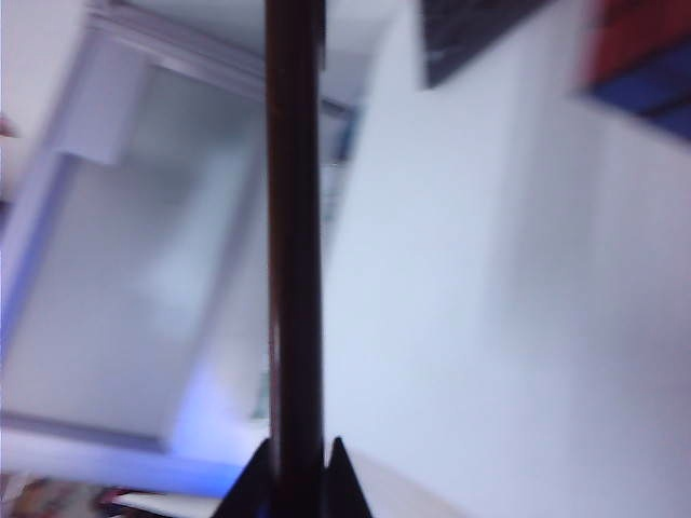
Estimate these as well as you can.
Operator: How far does the surface at (614, 179) lie from the point of view of this shot? [centimeters]
Robot: The surface at (614, 179) is at a depth of 19.4 cm.
Operator: How much distance separates the camera from the surface at (306, 372)? [centimeters]
Robot: The depth of the surface at (306, 372) is 9.3 cm.
Operator: Check whether the distance from the camera to the surface at (658, 427) is below 6 cm. Reply YES or NO.
Robot: NO.
Operator: Is the surface at (319, 474) at less than 20 cm from the camera? Reply YES or NO.
Robot: YES.
Operator: Who's closer to the camera, the surface at (652, 81) or the surface at (248, 248)?
Robot: Depth-wise, of the surface at (652, 81) and the surface at (248, 248), the nearer is the surface at (652, 81).
